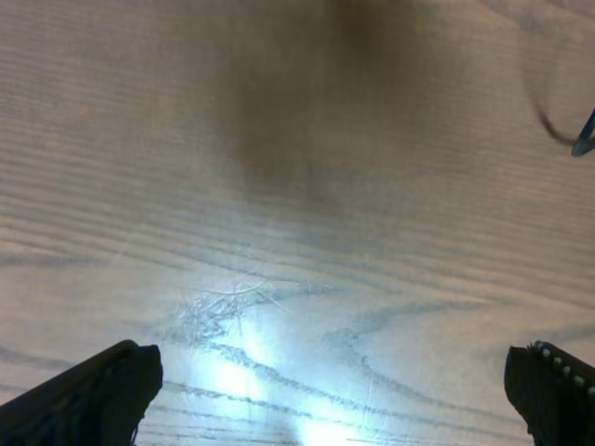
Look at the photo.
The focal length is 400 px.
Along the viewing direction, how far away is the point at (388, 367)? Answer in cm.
The camera is 25.8 cm from the point at (388, 367).
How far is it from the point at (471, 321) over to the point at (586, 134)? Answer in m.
0.148 m or so.
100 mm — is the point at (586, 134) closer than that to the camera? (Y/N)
N
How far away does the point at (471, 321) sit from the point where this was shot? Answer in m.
Looks like 0.256 m.
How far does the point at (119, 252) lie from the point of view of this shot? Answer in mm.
It's about 252 mm away.
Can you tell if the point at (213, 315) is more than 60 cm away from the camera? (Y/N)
N
